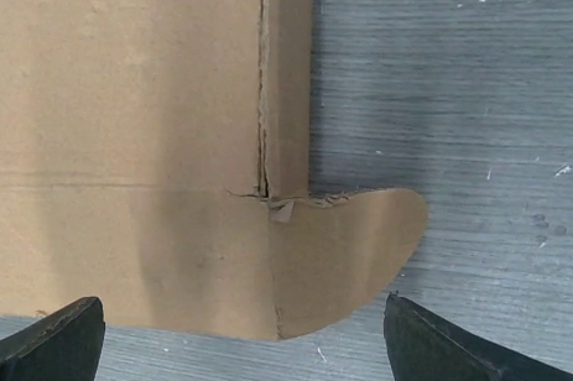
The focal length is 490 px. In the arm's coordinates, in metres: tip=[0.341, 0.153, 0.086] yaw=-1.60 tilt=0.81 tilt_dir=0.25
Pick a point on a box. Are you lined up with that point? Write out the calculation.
Box: at (83, 116)
Where the gripper would land, going straight down: (254, 293)
Error right in the image: about -0.058 m
Error up in the image: about 0.060 m
Image right, in the arm's axes = (cos(yaw), sin(yaw)) = (cos(-1.60), sin(-1.60)) = (-0.029, -1.000)
Image up, in the arm's axes = (-sin(yaw), cos(yaw)) = (1.000, -0.029)
Move = error right * image right + error up * image up = -0.058 * (-0.029, -1.000) + 0.060 * (1.000, -0.029) = (0.062, 0.056) m
Target = tip + move = (0.341, 0.153) + (0.062, 0.056) = (0.403, 0.209) m
Length of the move = sqrt(0.062^2 + 0.056^2) = 0.084 m
Lined up (within 0.02 m)? 0.084 >= 0.02, so no
